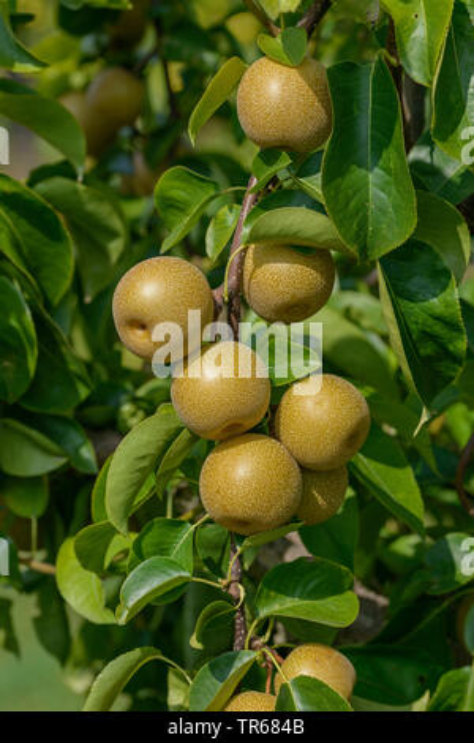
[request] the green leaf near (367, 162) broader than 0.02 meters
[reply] yes
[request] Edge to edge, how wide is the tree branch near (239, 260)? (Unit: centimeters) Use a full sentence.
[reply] The estimated width of the tree branch near (239, 260) is 1.0 centimeters.
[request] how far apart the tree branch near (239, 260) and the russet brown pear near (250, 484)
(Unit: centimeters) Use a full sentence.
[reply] distance from the tree branch near (239, 260) to the russet brown pear near (250, 484) is roughly 17.5 centimeters
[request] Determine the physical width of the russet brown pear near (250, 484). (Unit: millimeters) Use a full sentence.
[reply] For the russet brown pear near (250, 484), the width is 69 millimeters.
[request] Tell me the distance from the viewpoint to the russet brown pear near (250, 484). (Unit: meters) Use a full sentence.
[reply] The russet brown pear near (250, 484) lies at roughly 1.049 meters from the camera.
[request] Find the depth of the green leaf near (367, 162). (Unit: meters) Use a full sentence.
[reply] Seen from the camera, the green leaf near (367, 162) lies at a depth of 1.071 meters.
